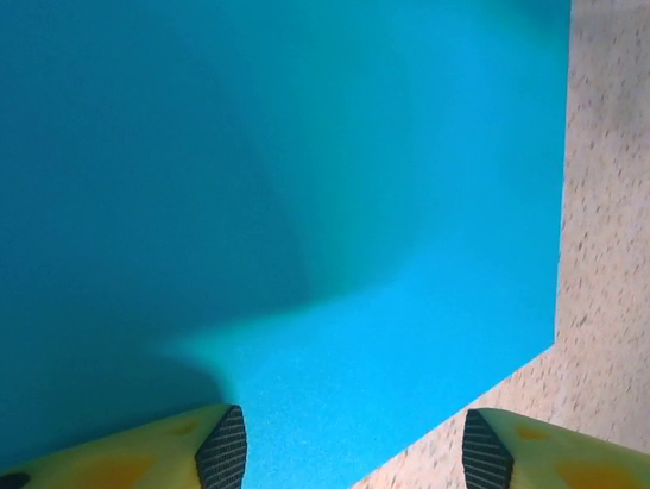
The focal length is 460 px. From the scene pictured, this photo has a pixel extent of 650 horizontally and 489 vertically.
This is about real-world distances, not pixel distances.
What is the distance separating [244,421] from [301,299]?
0.027 m

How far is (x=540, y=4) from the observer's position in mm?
146

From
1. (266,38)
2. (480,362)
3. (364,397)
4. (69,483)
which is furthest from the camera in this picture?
(480,362)

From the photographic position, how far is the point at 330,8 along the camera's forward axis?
9.6 centimetres

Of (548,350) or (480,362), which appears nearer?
(480,362)

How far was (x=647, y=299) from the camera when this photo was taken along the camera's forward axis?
26.3 centimetres

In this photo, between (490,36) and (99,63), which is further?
(490,36)

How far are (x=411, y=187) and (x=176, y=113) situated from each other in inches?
2.43

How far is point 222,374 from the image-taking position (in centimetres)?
9.0

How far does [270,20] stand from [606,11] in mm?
159

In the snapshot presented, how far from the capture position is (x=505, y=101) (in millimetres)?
141

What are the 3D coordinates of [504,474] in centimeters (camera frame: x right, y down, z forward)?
(2.7, 3.5, 6.7)

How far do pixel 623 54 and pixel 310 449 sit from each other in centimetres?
20.4

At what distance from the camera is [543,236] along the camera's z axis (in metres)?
0.167

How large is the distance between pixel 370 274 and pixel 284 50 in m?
0.053

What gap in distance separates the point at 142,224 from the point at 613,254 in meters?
0.222

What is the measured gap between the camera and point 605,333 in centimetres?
22.7

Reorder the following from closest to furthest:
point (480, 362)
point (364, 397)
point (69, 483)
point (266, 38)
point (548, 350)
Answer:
point (69, 483) → point (266, 38) → point (364, 397) → point (480, 362) → point (548, 350)

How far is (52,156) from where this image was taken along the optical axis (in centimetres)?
6.9

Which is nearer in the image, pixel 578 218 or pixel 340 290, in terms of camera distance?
pixel 340 290

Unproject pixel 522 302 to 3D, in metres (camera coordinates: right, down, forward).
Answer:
(0.072, 0.021, 0.165)

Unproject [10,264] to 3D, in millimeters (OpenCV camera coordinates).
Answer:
(-45, 3, 67)

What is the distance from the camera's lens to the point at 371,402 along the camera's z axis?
11.9 centimetres
